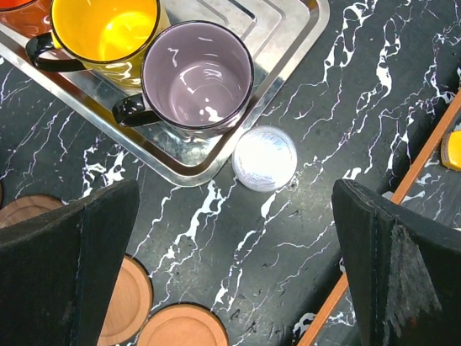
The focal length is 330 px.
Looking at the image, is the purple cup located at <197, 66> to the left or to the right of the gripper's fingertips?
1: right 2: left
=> 2
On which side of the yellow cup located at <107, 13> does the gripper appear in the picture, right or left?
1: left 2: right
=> 2
